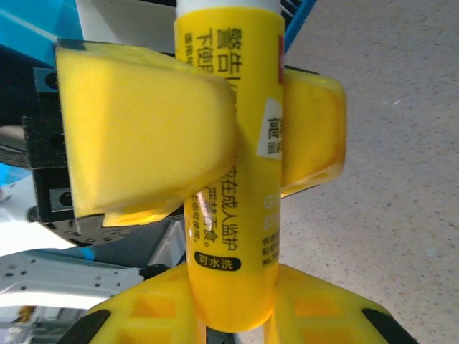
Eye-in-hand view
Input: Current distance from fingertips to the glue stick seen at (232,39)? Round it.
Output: 3 in
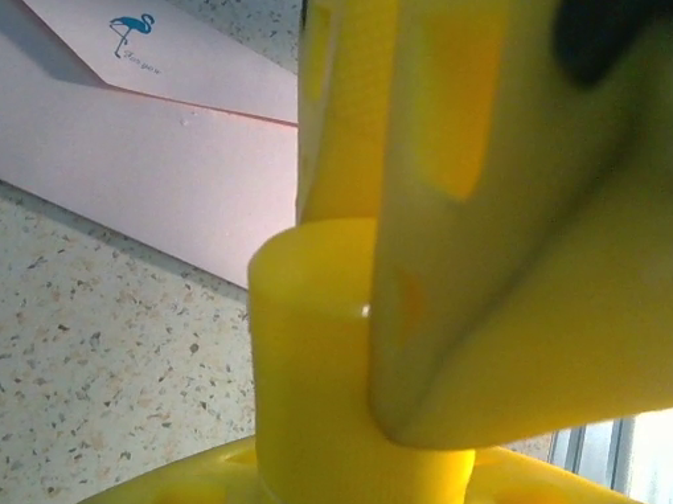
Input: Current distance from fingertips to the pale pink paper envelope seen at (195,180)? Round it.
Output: 6 in
